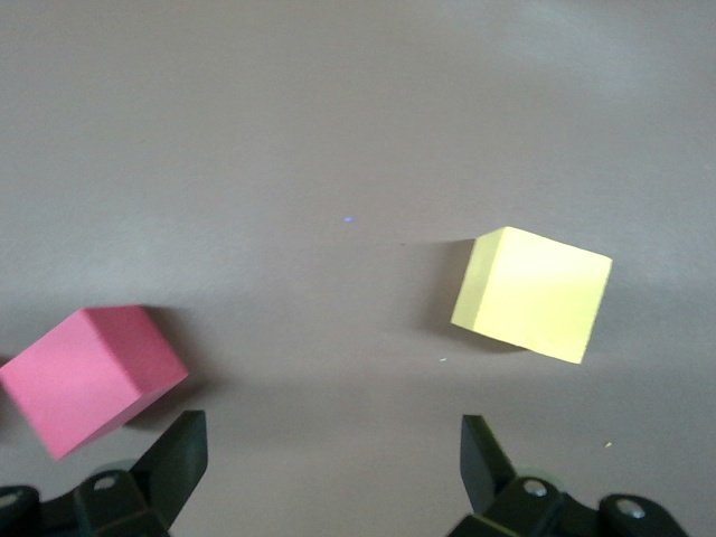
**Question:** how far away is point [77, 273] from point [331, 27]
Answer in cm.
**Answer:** 24.5 centimeters

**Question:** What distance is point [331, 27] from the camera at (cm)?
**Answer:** 29.8 centimeters

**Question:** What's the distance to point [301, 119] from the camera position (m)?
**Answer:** 0.296 meters

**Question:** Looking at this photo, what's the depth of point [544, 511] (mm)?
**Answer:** 96 millimeters

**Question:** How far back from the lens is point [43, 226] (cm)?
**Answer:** 29.9 centimeters

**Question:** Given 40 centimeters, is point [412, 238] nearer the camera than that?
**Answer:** yep

